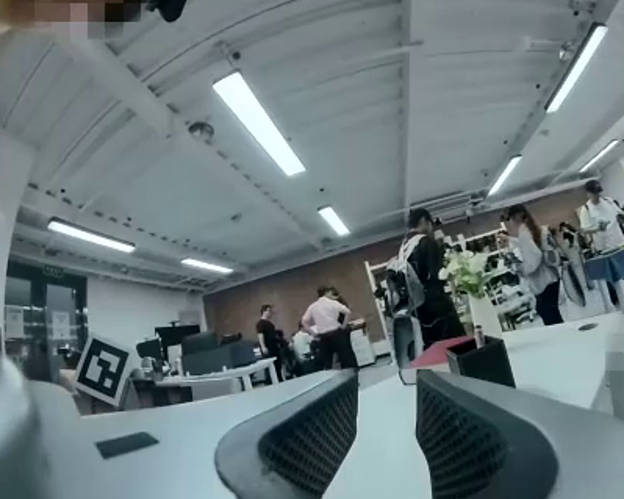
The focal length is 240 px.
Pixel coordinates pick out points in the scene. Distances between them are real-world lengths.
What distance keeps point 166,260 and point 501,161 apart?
652.7cm

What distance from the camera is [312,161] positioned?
2861 millimetres

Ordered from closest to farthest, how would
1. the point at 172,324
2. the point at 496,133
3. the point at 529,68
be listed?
the point at 529,68
the point at 496,133
the point at 172,324

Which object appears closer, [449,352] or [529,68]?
[449,352]

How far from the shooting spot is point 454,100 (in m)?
2.025

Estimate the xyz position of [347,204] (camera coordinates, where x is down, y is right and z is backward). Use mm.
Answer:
(-782, 593, -4002)

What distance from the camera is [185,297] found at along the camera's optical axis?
5.515 m

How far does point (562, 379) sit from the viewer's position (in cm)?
22.4

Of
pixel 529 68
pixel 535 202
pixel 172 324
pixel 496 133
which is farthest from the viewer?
pixel 172 324

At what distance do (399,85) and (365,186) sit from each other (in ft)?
5.849

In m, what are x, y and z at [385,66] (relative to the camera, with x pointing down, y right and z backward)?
(-1.615, 0.535, -1.703)

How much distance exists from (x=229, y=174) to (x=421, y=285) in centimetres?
232.4

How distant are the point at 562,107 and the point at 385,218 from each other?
3609mm

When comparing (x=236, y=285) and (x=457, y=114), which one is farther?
(x=236, y=285)

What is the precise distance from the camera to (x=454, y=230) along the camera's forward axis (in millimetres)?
4024

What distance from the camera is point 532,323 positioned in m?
2.592

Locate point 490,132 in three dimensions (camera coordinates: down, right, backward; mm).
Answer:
(-1718, 2373, -2469)

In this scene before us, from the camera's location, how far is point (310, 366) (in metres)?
3.902

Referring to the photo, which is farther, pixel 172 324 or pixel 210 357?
pixel 172 324

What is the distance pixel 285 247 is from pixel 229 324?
6.874 ft

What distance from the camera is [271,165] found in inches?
110.40

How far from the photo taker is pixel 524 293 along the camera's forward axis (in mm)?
3071

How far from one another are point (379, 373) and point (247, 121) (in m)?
3.751
